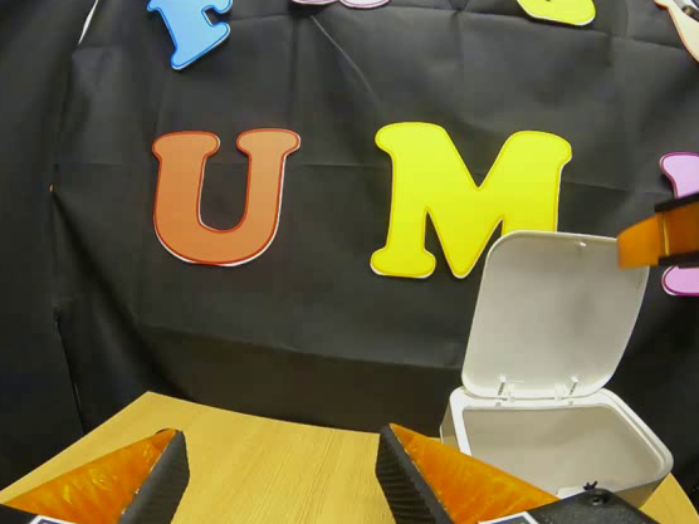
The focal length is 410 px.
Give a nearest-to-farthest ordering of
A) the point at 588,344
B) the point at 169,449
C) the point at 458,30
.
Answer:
the point at 169,449 < the point at 588,344 < the point at 458,30

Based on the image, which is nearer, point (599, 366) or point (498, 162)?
point (599, 366)

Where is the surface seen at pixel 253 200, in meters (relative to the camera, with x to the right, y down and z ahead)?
(-0.166, -0.124, 0.682)

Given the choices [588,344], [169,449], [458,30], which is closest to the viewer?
[169,449]

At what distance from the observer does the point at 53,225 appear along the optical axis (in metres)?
0.679

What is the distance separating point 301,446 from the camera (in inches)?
24.92

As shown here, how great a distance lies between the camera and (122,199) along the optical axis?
2.258ft

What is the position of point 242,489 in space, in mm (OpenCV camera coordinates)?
(-146, 385, 493)

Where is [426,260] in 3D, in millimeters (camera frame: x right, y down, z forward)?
(133, -3, 680)

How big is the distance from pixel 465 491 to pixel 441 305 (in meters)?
0.607

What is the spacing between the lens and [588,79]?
59.2 cm

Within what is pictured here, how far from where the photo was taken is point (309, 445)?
0.640 metres

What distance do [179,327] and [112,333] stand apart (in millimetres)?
169

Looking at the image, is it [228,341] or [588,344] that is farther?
[228,341]

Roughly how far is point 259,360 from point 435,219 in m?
0.430

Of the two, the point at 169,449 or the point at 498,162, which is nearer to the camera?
the point at 169,449

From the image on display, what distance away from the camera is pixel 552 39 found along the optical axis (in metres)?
0.588

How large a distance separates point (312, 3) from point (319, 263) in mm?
566

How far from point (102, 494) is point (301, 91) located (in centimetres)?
70.8

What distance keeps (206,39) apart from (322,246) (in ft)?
1.703

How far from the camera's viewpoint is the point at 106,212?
688mm

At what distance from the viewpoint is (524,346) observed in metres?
0.386

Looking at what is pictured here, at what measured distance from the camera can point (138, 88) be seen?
661mm
